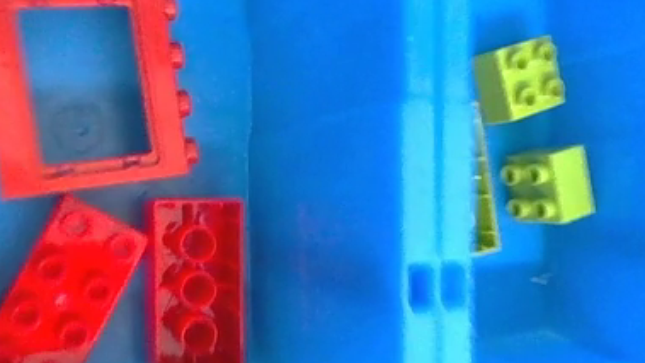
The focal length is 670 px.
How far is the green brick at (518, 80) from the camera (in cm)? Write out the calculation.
True size ≈ 3.1 cm
Endpoints: (509, 46), (528, 115)
Size in pixels = √((528 - 509)² + (115 - 46)²) = 72 px
Depth = focal length · true size / size in pixels = 670 · 3.1 / 72 = 28.8 cm
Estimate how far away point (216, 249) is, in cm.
23.4
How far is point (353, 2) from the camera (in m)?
0.179
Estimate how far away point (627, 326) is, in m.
0.283
